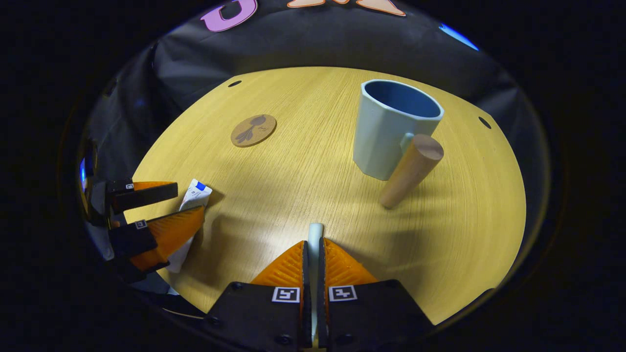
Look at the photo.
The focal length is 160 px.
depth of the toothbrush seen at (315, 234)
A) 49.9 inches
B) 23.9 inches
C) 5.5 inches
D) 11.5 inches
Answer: C) 5.5 inches
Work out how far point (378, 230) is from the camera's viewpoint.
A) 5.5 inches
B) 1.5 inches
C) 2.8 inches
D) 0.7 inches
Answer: A) 5.5 inches
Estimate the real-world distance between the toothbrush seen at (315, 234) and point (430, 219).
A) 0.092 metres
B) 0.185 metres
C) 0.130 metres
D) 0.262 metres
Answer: C) 0.130 metres
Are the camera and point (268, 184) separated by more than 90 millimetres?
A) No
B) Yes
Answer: B) Yes
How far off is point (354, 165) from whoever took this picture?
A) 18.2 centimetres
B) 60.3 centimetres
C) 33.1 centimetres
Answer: A) 18.2 centimetres
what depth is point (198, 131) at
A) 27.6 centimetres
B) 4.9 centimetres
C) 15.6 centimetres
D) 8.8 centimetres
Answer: A) 27.6 centimetres
